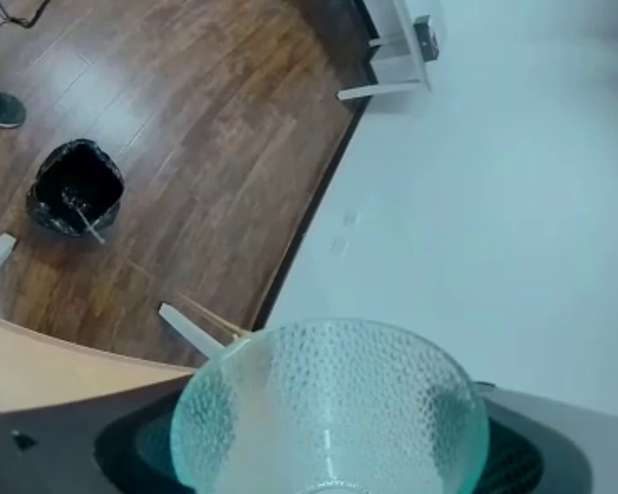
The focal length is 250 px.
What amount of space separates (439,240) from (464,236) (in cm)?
12.7

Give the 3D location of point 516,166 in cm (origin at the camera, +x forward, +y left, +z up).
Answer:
(111.2, -113.1, 45.8)

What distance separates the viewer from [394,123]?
5.727 ft

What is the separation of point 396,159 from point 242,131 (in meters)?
0.98

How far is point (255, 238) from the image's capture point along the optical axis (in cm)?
145.1

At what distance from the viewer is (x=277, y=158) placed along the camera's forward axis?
149.0cm

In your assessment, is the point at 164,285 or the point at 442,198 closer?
the point at 164,285

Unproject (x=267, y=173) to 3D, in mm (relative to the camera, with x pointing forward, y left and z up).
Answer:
(1449, 245, 428)

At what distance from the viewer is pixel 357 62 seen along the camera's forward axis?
6.428ft

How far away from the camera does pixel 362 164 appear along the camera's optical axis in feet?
5.61

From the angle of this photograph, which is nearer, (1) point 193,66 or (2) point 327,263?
(1) point 193,66

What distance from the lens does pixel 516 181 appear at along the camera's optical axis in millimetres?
1084

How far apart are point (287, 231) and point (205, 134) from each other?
75.4cm

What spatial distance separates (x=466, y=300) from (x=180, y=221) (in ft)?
4.44

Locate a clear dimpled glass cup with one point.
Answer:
(332, 447)

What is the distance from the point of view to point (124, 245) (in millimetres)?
951

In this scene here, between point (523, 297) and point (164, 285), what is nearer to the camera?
point (523, 297)

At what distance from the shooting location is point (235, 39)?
113.3 cm
